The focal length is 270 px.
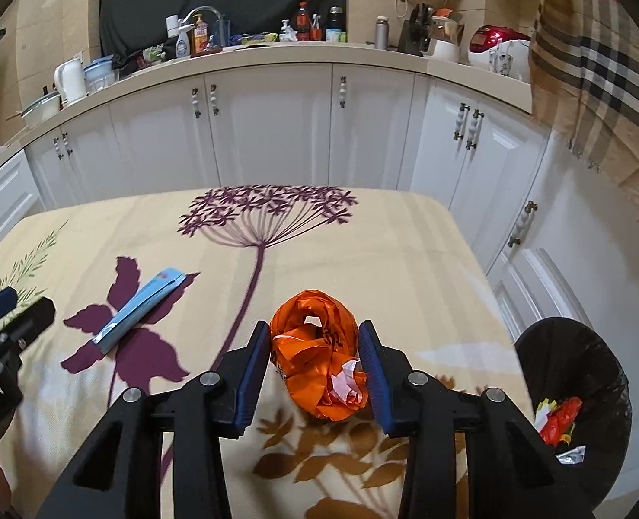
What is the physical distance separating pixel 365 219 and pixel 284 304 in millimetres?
145

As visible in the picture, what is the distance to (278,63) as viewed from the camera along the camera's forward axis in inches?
27.70

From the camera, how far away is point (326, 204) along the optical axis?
253 millimetres

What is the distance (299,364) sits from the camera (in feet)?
0.323

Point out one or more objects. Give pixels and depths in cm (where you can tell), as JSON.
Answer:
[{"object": "plaid cloth", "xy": [595, 70]}, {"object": "crumpled orange plastic bag", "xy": [314, 351], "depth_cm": 9.9}, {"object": "floral tablecloth", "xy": [358, 252], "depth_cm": 20.5}, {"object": "wrapper", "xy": [139, 310], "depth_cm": 15.1}, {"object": "black-lined trash bin", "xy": [574, 355]}]

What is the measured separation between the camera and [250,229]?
0.735 ft

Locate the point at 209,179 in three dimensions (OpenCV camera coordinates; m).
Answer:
(-0.451, -0.327, 0.991)

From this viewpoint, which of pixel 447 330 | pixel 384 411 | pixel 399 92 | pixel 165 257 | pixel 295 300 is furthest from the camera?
pixel 399 92

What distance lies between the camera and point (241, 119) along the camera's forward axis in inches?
32.85

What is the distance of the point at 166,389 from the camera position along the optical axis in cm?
12.1

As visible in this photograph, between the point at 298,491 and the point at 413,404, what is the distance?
0.079 meters

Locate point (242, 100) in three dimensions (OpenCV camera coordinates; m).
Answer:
(-0.266, -0.557, 0.784)

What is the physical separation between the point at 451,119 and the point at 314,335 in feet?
2.772

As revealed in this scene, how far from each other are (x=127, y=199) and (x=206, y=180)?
78.8 cm

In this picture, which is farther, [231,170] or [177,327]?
[231,170]

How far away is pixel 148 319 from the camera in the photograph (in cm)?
15.6

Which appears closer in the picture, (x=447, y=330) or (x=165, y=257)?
(x=447, y=330)

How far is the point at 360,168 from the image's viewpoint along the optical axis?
102.5 centimetres
